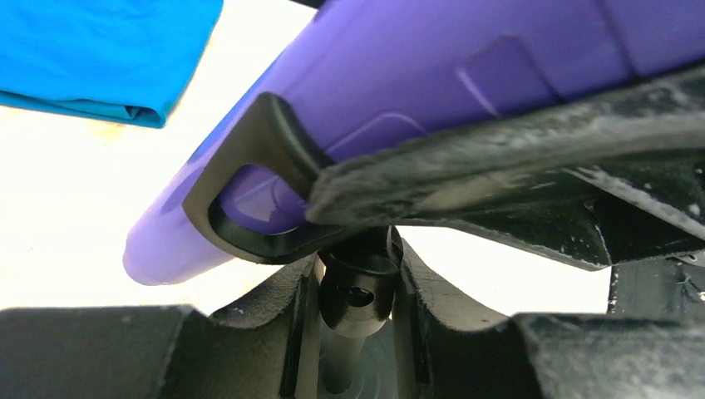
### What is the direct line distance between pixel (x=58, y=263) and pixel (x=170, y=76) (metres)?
0.185 metres

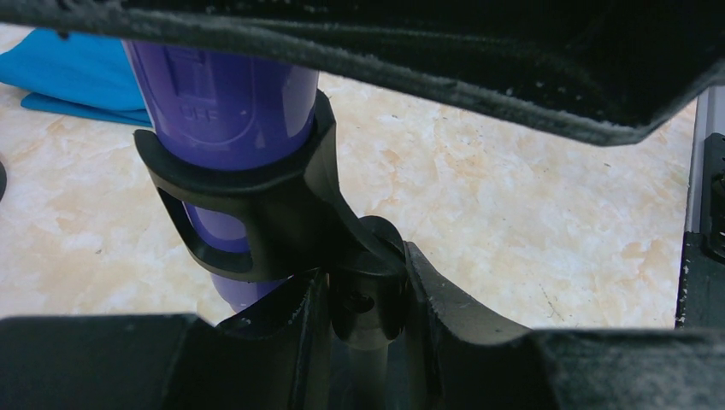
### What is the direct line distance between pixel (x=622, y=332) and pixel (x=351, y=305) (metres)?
0.084 metres

